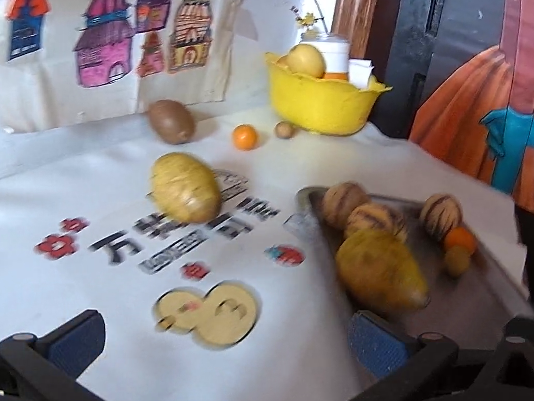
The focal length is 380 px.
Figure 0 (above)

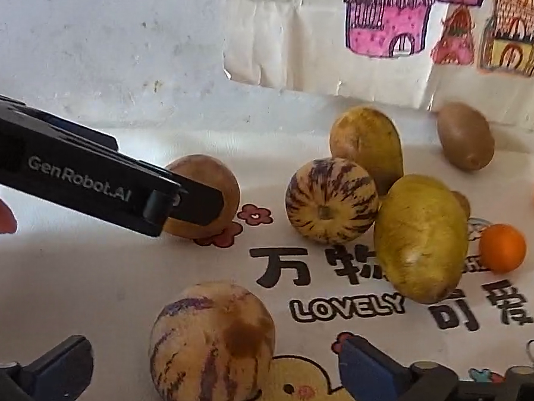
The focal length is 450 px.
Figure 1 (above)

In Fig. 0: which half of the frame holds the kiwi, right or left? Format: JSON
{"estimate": "left"}
